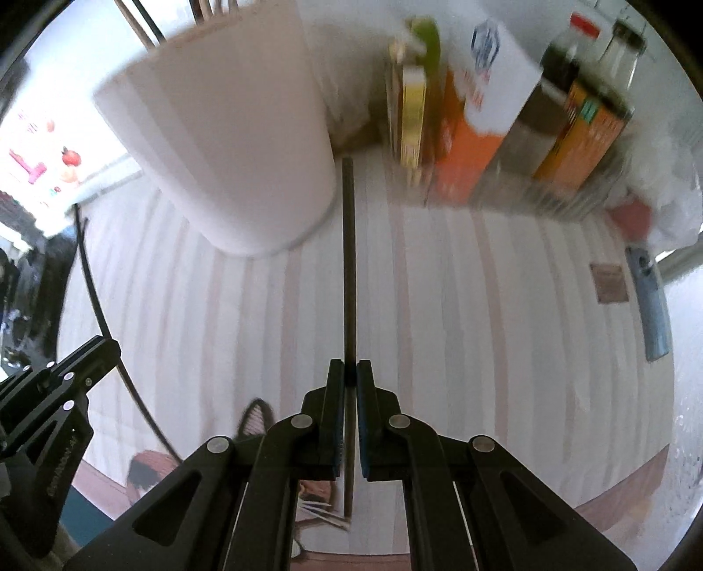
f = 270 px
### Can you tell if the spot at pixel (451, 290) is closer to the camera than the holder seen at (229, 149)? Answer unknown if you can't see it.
no

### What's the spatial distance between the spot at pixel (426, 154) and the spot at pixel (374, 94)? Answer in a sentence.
The straight-line distance between the spot at pixel (426, 154) and the spot at pixel (374, 94) is 106 mm.

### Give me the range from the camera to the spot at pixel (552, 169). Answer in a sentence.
Seen from the camera, the spot at pixel (552, 169) lies at a depth of 213 mm.

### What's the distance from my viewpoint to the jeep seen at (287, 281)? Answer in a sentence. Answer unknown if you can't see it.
unknown

